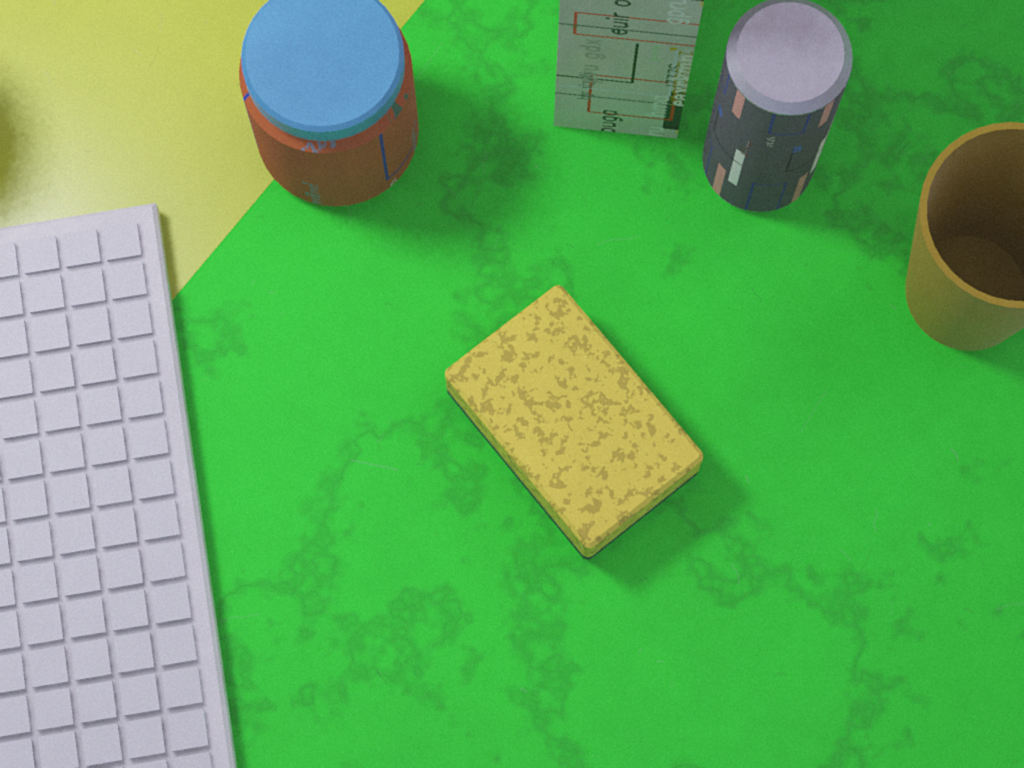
Grasp planning: width of the sponge at (x=573, y=422) (cm)?

about 7.0 centimeters

Estimate depth: the cup at (x=971, y=241). Report lengths in cm.

about 108.8 centimeters

How far away from the viewer does the sponge at (x=573, y=422) sit (cm)?

about 103.7 centimeters

In this picture, how far from the camera is the can at (x=775, y=103) (cm)?

about 96.8 centimeters

wondering how long the sponge at (x=573, y=422) is
Report lengths in cm.

about 10.6 centimeters

